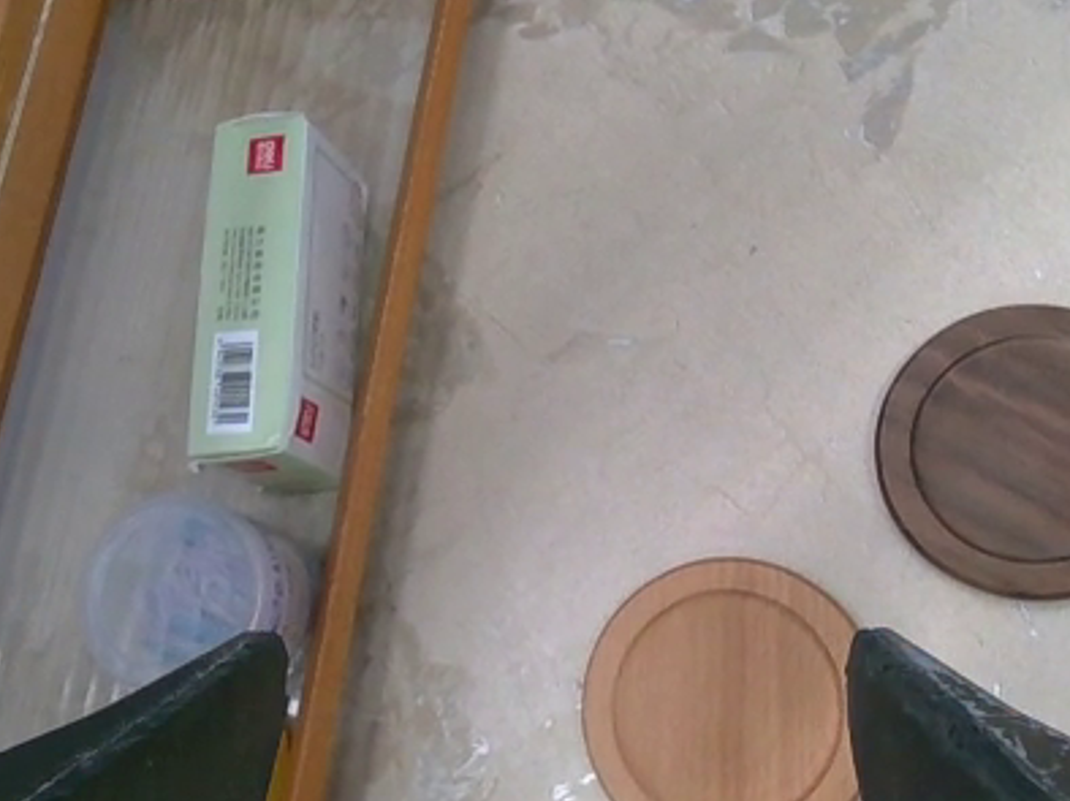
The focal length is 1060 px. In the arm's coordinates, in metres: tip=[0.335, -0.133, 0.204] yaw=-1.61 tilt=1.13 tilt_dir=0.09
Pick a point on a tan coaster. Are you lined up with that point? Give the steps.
Tan coaster: pixel (712, 680)
Going straight down, the gripper lands at: (751, 726)
Gap right in the picture ≈ -0.012 m
Gap up in the picture ≈ 0.014 m
Picture right, in the arm's axes = (cos(yaw), sin(yaw)) = (cos(-1.61), sin(-1.61)) = (-0.039, -0.999)
Picture up, in the arm's axes = (-sin(yaw), cos(yaw)) = (0.999, -0.039)
Move = gap right · picture right + gap up · picture up = -0.012 · (-0.039, -0.999) + 0.014 · (0.999, -0.039) = (0.014, 0.011) m
Target = tip + move = (0.335, -0.133) + (0.014, 0.011) = (0.349, -0.122) m
Length of the move = √(0.014² + 0.011²) = 0.018 m
Lined up (within 0.02 m)? 0.018 < 0.02, so yes
